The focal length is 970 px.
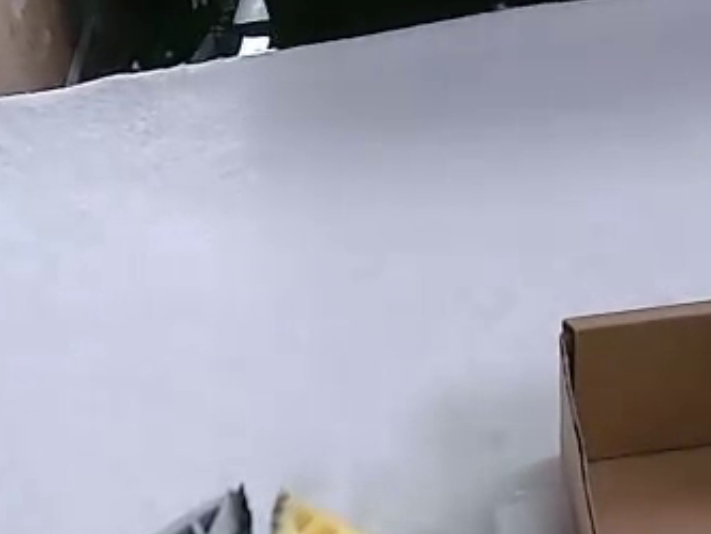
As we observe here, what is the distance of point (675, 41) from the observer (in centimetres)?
42.9

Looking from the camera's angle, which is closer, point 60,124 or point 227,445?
point 227,445

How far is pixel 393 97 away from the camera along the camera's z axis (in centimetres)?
42.4

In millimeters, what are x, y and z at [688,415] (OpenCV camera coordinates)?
(89, 40, 264)

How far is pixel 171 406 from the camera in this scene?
0.315 meters

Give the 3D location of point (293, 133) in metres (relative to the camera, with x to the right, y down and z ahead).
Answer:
(-0.026, -0.056, 0.413)

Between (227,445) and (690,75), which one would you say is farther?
(690,75)

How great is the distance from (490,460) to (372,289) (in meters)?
0.083

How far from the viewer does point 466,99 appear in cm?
41.8

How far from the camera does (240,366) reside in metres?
0.325

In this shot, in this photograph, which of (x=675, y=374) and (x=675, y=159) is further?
(x=675, y=159)

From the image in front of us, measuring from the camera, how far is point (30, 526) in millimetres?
284

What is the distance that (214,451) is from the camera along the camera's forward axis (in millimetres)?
299

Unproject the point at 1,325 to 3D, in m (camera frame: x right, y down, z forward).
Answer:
(-0.131, 0.022, 0.352)

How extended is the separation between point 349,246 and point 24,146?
0.535 feet

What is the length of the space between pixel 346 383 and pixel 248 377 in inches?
1.32

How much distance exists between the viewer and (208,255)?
14.47 inches

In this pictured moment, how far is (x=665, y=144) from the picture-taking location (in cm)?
38.5

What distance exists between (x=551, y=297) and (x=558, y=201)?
49 mm

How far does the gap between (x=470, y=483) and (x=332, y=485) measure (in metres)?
0.041

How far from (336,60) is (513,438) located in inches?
8.56
